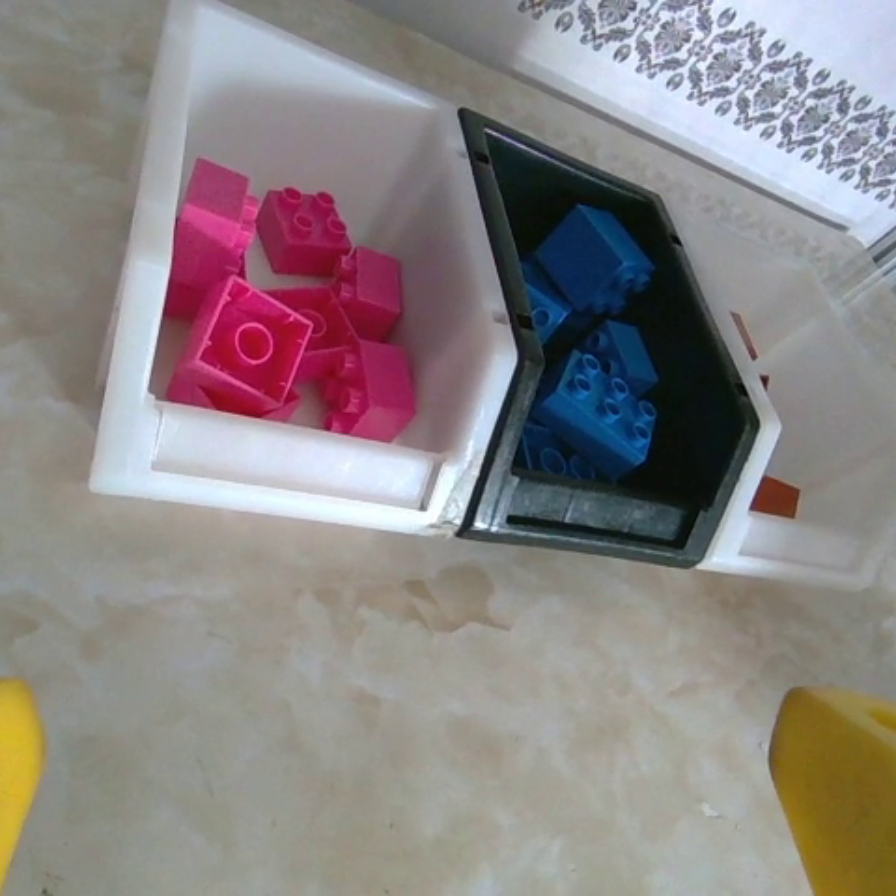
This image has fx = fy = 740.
Estimate depth: the blue lego at (588, 256). (in cm) No need to be exact. Number only.
34

Jaw opening for the blue lego at (588, 256) (cm)? No need to be exact. Number only.
4

Determine the distance from the blue lego at (588, 256) to the blue brick at (618, 344). (in cm) No need to be exact. Number only.
4

